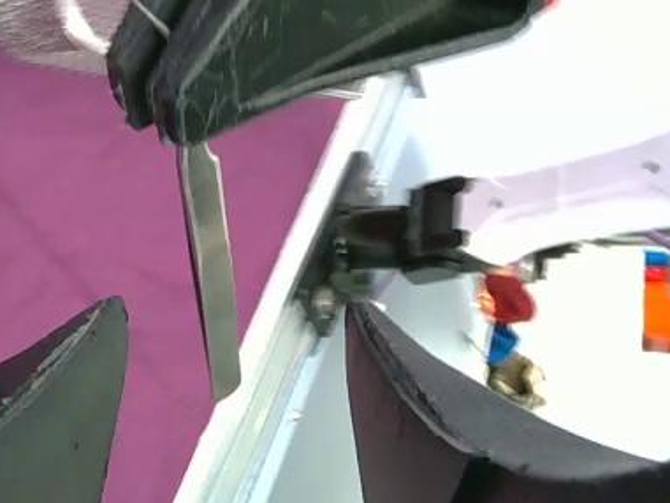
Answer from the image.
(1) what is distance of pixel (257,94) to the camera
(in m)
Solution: 0.119 metres
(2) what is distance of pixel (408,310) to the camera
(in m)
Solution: 0.847 metres
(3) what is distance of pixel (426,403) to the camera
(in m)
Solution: 0.091 metres
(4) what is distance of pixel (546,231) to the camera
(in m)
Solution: 0.524 metres
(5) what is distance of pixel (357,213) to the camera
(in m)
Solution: 0.658 metres
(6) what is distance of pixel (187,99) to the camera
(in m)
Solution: 0.108 metres
